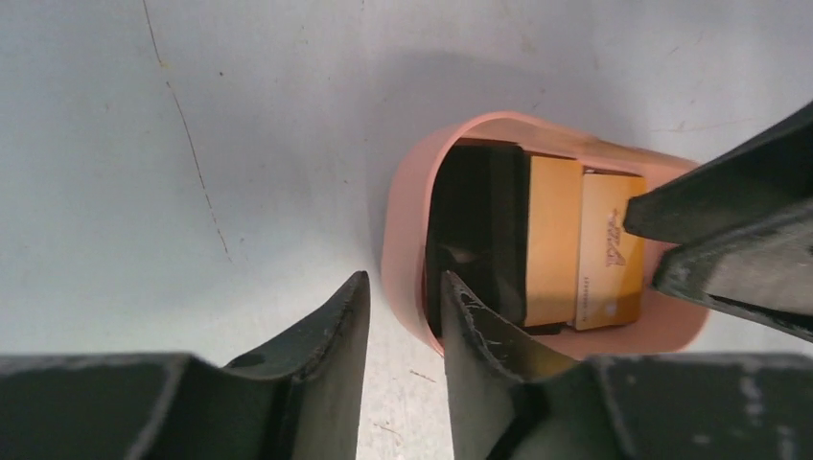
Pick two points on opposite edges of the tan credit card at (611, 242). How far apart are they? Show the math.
Actual size ~ 8.5 cm
Endpoints: (606, 325), (616, 175)
Size in the image = sqrt((616 - 606)**2 + (325 - 175)**2) = 150 px
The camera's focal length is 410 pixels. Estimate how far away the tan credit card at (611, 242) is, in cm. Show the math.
Depth = focal length * actual size / size in the image = 410 * 8.5 / 150 = 23.2 cm
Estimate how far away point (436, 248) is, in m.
0.183
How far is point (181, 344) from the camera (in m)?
0.150
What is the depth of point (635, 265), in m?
0.242
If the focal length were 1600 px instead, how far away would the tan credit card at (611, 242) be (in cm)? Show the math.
Depth = focal length * actual size / size in the image = 1600 * 8.5 / 150 = 90.7 cm
